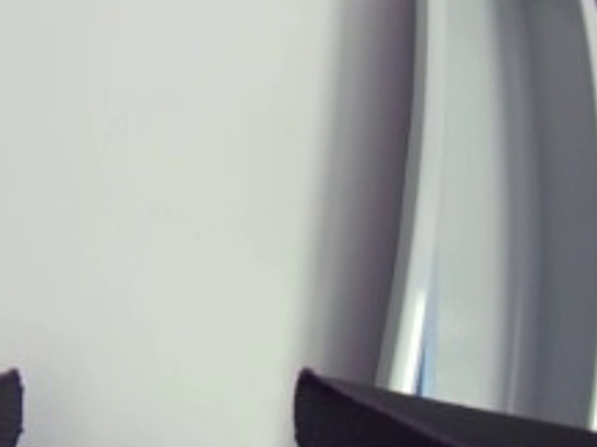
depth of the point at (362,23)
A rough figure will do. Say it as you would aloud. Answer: Thirty centimetres
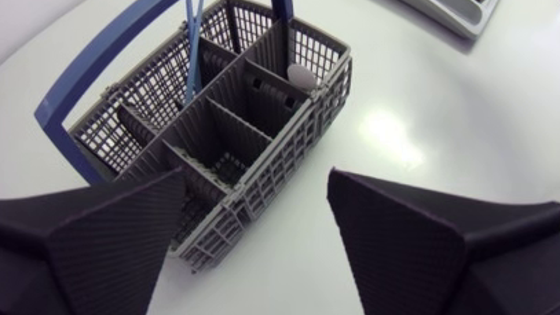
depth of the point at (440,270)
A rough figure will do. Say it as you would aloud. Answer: Five centimetres
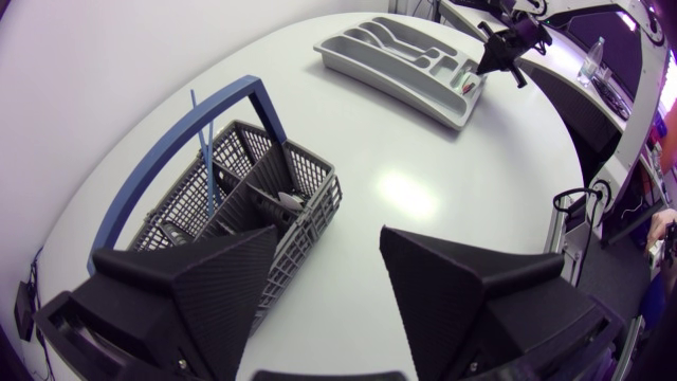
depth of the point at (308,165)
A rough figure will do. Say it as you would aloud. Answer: Twenty-seven centimetres
